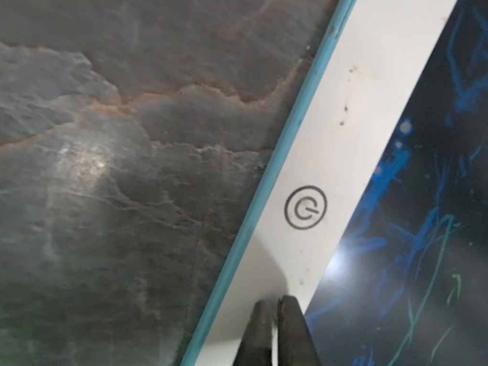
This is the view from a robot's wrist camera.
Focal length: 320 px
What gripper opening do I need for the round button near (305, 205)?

1.3cm

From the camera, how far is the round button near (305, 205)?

9.2cm

